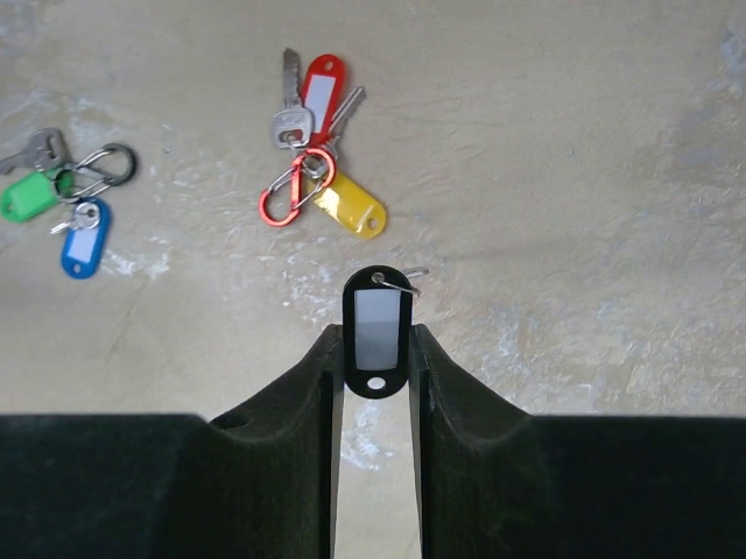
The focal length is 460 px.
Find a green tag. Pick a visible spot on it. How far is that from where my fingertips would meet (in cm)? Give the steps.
Where the fingertips would meet: pixel (377, 334), depth ≈ 15.0 cm
Green tag: pixel (29, 197), depth ≈ 26.3 cm
Forward = object depth - fingertip depth = 26.3 - 15.0 = 11.3 cm
Right of the fingertips ≈ -20.4 cm
Down from the fingertips ≈ -6.7 cm
Distance = √(forward² + right² + down²) = √(11.3² + (-20.4)² + (-6.7)²) = 24.3 cm
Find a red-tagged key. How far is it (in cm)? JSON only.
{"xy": [324, 76], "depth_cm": 24.1}
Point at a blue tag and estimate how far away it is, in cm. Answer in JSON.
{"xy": [84, 243], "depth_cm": 26.3}
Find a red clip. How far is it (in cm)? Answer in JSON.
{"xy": [296, 179], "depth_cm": 24.3}
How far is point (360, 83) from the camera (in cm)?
24.4
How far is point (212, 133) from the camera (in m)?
0.25
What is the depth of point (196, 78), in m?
0.25
